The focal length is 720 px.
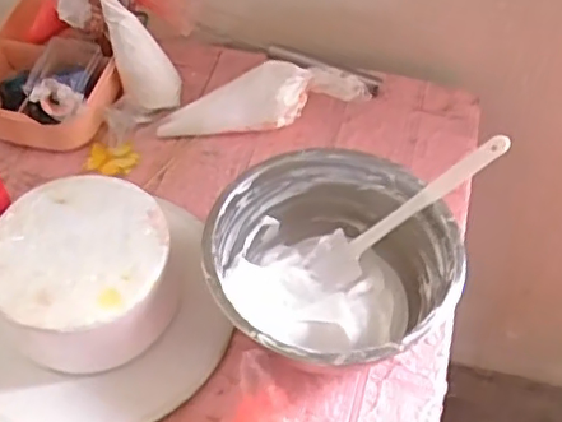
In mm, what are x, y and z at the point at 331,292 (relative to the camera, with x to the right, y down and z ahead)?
(42, 67, 597)

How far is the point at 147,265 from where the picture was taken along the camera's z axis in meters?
0.56

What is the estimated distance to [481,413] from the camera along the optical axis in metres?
1.26

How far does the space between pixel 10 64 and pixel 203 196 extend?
0.28 meters

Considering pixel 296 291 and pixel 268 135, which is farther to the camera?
pixel 268 135

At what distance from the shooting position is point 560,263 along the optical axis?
1044 mm

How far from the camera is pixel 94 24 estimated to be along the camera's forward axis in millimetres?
738

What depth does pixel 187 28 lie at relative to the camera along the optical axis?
76.3 centimetres

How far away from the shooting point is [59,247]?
568mm

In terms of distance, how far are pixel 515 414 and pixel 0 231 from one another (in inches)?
39.13

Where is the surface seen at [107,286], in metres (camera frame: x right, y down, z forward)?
(-0.132, 0.057, 0.542)

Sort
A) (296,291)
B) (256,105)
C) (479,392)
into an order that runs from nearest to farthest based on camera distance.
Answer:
(296,291), (256,105), (479,392)

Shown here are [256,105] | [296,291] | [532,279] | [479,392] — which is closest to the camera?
[296,291]

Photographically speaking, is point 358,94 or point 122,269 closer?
point 122,269

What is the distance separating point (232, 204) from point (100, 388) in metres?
0.18

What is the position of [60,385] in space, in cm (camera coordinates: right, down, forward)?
(-17.7, 14.1, 57.2)

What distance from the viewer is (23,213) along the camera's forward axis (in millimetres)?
592

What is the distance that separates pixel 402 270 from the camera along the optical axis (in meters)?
0.62

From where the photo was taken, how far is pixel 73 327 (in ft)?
1.72

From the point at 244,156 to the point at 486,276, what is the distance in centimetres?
53.5

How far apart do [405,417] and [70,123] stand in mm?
405

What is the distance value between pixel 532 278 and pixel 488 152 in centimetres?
59.0

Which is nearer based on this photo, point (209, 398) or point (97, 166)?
point (209, 398)
